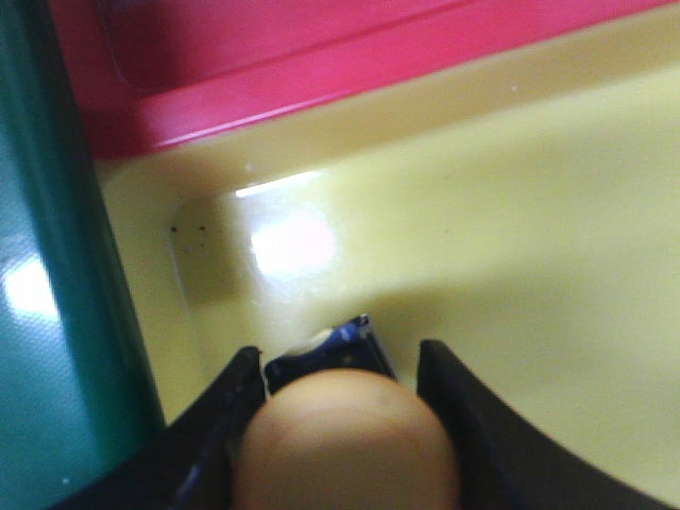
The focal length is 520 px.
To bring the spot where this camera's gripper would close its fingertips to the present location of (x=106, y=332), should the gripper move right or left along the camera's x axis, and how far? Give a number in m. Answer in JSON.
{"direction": "left", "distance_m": 0.050}

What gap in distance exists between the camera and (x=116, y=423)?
4.23 inches

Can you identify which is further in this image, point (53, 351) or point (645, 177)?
point (645, 177)

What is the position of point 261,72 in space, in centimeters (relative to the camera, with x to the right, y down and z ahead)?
(-2.0, -4.5, 13.9)

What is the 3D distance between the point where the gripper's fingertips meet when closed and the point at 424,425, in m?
0.027

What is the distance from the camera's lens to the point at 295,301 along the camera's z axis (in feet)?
0.565

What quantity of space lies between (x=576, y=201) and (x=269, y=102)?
0.099 metres

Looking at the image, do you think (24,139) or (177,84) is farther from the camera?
(177,84)

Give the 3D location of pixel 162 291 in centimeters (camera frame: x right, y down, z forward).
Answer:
(-5.4, 1.5, 16.3)

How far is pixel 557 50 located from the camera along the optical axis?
139 millimetres

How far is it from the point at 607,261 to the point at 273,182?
10.8cm

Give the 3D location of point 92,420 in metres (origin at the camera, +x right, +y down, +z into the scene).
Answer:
(-0.049, 0.036, 0.107)

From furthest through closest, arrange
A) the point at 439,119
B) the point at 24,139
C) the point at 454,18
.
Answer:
the point at 439,119, the point at 454,18, the point at 24,139

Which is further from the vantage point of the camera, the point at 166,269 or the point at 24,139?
the point at 166,269

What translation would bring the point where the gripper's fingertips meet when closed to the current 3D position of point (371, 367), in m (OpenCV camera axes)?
(0.005, -0.003, 0.005)

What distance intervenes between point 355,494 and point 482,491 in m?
0.026

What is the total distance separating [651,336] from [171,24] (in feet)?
0.591

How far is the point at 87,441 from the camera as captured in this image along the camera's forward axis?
10.7 cm

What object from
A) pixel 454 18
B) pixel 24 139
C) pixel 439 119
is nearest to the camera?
pixel 24 139

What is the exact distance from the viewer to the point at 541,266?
0.544 ft

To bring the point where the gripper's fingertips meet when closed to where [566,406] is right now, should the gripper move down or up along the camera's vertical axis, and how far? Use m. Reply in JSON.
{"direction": "down", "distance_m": 0.020}

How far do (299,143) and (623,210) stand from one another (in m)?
0.102

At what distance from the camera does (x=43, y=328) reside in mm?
106

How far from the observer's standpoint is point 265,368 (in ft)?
0.389

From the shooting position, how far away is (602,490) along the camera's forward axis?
6.2 cm

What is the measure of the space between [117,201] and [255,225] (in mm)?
44

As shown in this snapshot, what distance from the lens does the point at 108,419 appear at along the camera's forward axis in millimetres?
107
